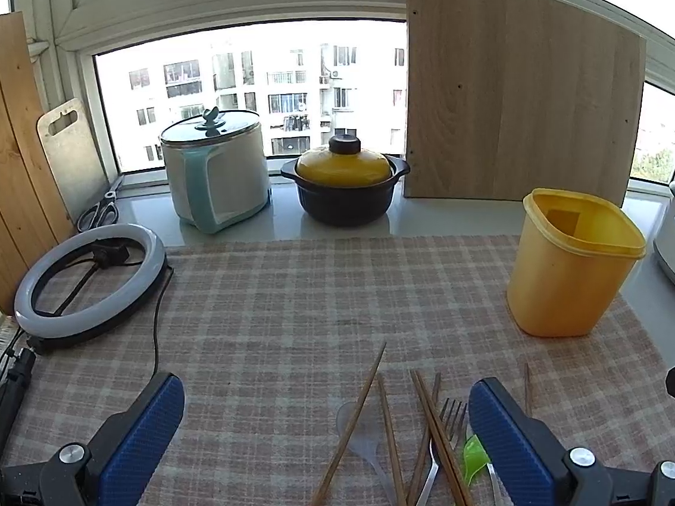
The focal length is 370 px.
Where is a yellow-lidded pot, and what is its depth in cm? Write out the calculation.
Location: (339, 165)
Endpoints: (297, 161), (387, 161)
Apparent span = 387 - 297 = 90 px
Actual span ≈ 13.8 cm
Depth = focal length × actual span / apparent span = 370 × 13.8 / 90 = 56.7 cm
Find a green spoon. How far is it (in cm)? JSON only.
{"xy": [475, 458], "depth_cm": 26.8}
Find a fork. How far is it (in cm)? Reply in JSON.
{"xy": [452, 417], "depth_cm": 31.0}
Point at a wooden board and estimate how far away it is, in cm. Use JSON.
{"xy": [524, 90], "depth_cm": 52.0}
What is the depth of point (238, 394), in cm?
33.7
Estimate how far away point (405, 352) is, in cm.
37.3
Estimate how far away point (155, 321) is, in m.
0.406
